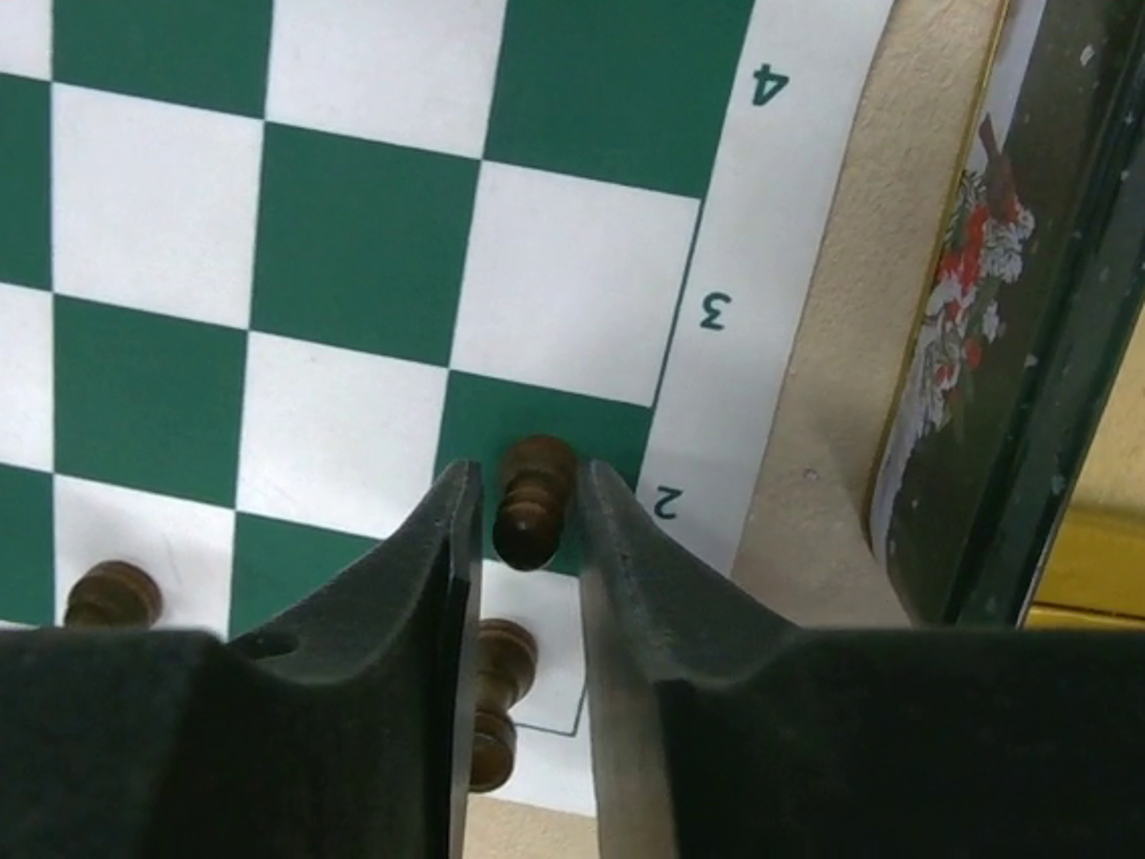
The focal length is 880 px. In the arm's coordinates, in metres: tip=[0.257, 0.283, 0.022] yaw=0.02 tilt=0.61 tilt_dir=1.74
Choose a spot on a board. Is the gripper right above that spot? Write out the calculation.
Board: at (217, 201)
Going straight down, the gripper lands at: (530, 477)
Error right in the image ~ -0.054 m
Error up in the image ~ 0.045 m
Image right, in the arm's axes = (cos(yaw), sin(yaw)) = (cos(0.02), sin(0.02)) = (1.000, 0.020)
Image up, in the arm's axes = (-sin(yaw), cos(yaw)) = (-0.020, 1.000)
Move = error right * image right + error up * image up = -0.054 * (1.000, 0.020) + 0.045 * (-0.020, 1.000) = (-0.055, 0.044) m
Target = tip + move = (0.257, 0.283) + (-0.055, 0.044) = (0.202, 0.327) m
Length of the move = sqrt((-0.055)**2 + 0.044**2) = 0.070 m
Lined up (within 0.02 m)? 0.070 >= 0.02, so no
